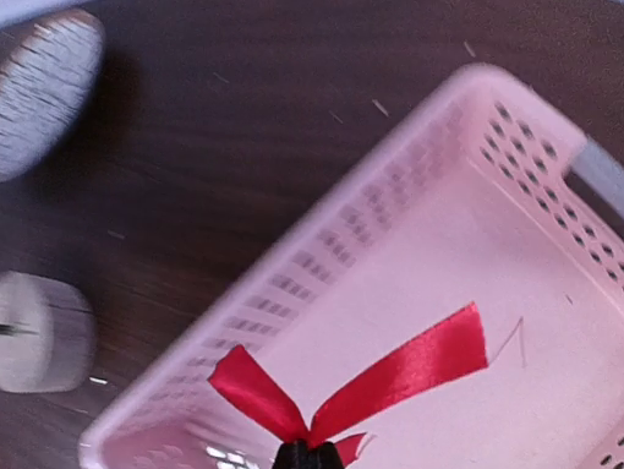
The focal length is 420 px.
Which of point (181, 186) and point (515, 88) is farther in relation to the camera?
point (181, 186)

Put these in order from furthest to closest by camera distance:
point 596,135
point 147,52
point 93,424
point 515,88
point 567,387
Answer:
point 147,52
point 93,424
point 596,135
point 567,387
point 515,88

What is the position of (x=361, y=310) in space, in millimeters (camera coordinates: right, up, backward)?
(28, -43, -232)

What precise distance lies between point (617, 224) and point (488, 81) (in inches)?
3.60

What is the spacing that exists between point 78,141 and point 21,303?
152mm

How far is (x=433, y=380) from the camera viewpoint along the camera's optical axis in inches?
3.34

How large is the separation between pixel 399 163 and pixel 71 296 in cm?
25.2

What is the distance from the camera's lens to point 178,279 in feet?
0.869

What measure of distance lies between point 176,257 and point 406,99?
185 mm

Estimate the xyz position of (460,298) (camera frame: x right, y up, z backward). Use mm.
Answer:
(83, -35, -220)

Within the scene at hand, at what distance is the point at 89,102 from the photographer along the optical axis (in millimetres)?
326

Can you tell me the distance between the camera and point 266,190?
0.265 m

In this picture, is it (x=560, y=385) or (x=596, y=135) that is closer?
(x=560, y=385)

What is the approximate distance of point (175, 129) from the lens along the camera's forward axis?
0.964 feet

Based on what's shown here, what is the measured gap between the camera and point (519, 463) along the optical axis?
19.0 centimetres

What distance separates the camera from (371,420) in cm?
21.6

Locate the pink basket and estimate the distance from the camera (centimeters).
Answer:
(587, 353), 19.5 centimeters

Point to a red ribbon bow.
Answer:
(350, 387)

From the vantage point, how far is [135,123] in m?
0.306
